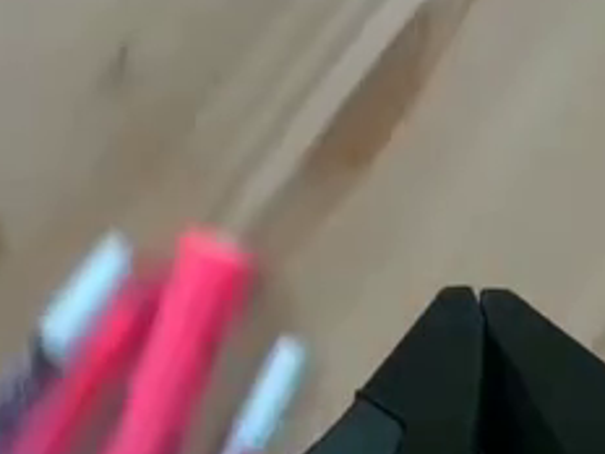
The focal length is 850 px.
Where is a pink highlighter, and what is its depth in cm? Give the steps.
Location: (204, 296)
Edges: (142, 363), (203, 386)
Size in the image = √((203 - 142)² + (386 - 363)²) = 65 px
Real size ≈ 1.7 cm
Depth = focal length · real size / size in the image = 850 · 1.7 / 65 = 22.2 cm
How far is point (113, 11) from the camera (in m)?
0.21
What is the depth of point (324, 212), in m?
0.23
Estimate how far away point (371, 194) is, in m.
0.23
